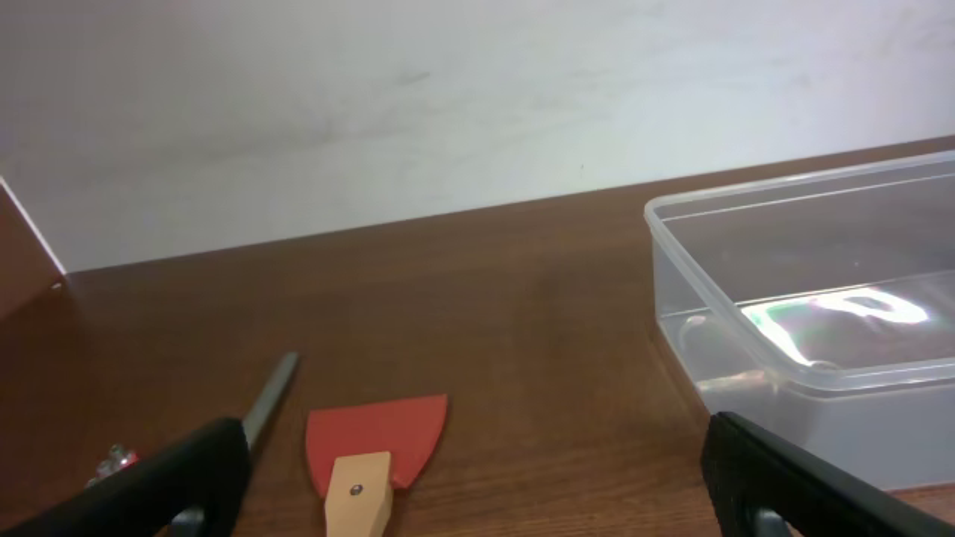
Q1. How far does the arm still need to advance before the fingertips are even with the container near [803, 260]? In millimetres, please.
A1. Approximately 249 millimetres.

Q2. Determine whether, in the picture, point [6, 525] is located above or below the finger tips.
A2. Point [6, 525] appears below the finger tips in the picture.

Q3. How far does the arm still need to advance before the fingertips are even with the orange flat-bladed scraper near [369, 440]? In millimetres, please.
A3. Approximately 159 millimetres.

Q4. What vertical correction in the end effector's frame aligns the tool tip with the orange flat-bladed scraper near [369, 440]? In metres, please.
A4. Move the gripper 0.16 metres down.

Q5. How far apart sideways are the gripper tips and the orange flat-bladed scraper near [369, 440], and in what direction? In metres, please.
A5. Probably 0.07 metres to the left.

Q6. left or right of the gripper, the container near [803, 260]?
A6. Right!

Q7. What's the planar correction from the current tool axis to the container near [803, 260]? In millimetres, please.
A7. Shift 238 millimetres to the right and 77 millimetres down.

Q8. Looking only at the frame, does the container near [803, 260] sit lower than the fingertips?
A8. No.

